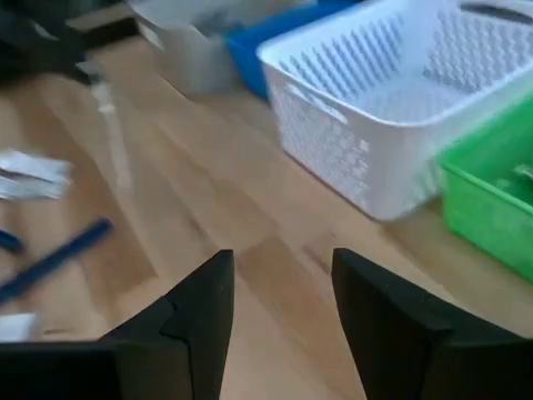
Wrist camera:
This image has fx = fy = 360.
Prompt: Would the green basket located at (x=493, y=215) be left of centre in a horizontally flipped copy of this image?
Response: Yes.

Prompt: If the robot kept only the left half of the image, would the part of the white perforated basket located at (x=392, y=73) still be visible?
Response: No.

Prompt: For the shortest reach from an image edge to the white perforated basket located at (x=392, y=73), should the arm enter from the right or left edge?
Response: Right.

